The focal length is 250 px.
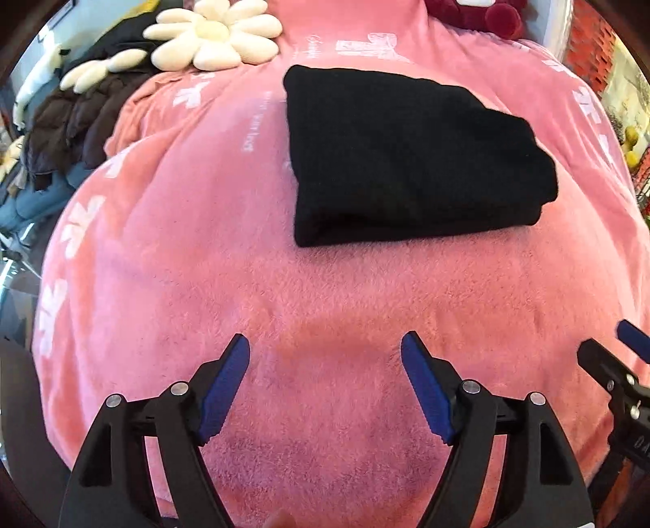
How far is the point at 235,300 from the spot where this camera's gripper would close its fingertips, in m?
0.06

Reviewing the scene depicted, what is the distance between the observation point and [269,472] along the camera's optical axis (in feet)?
0.33

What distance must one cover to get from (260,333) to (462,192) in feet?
0.48

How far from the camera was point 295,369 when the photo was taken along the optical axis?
122mm

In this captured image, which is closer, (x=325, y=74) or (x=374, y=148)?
(x=374, y=148)

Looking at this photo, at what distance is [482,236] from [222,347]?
18.3 centimetres

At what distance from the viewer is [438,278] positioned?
139mm

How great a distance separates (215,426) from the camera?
0.218 ft

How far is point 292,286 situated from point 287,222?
47 millimetres

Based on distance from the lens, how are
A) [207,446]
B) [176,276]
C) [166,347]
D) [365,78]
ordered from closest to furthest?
[207,446]
[166,347]
[176,276]
[365,78]

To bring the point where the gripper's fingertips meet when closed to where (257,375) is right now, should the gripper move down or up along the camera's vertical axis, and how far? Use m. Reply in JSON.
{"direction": "down", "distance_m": 0.020}

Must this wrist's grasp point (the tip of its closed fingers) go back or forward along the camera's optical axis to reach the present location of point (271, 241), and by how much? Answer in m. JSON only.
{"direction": "forward", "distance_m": 0.026}

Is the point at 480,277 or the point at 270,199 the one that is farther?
the point at 270,199

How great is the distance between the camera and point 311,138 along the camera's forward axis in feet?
0.50

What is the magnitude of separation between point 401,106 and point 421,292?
148 millimetres

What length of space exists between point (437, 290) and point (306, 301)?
7.6 centimetres

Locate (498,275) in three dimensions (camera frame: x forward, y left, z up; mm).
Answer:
(139, -114, -2)

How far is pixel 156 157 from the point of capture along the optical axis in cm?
29.2

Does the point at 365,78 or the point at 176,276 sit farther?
the point at 365,78

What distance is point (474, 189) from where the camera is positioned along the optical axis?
0.439 ft

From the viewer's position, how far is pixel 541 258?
0.475ft

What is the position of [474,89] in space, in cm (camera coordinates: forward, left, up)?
(41.8, -36.9, 45.7)

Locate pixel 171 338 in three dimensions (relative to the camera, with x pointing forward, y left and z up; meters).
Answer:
(0.135, 0.100, -0.042)

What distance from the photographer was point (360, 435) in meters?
0.11

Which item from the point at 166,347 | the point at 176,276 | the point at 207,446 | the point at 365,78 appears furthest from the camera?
the point at 365,78

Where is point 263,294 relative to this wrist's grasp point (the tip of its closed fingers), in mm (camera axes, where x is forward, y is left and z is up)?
(10, 36, 22)

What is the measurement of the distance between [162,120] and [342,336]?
25.05 inches
